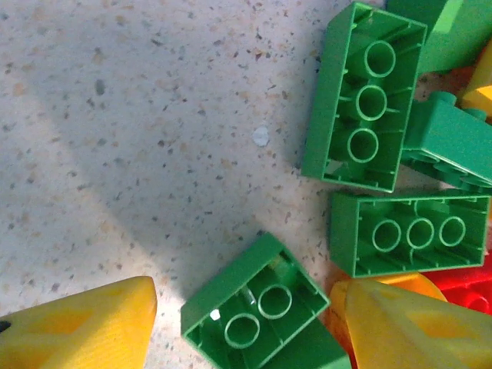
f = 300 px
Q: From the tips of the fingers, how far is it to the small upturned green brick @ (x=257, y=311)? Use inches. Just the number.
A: 1.1
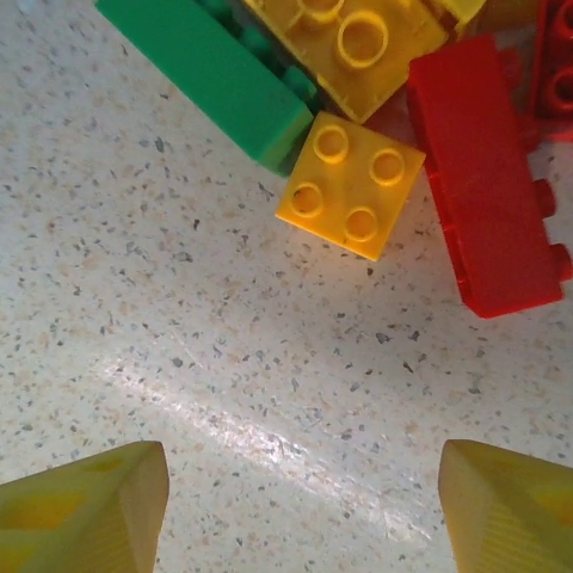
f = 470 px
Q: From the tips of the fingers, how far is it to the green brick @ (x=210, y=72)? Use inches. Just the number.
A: 3.8
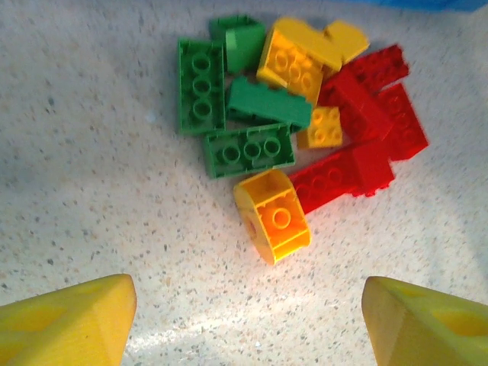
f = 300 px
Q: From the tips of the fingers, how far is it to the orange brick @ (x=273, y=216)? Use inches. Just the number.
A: 4.2
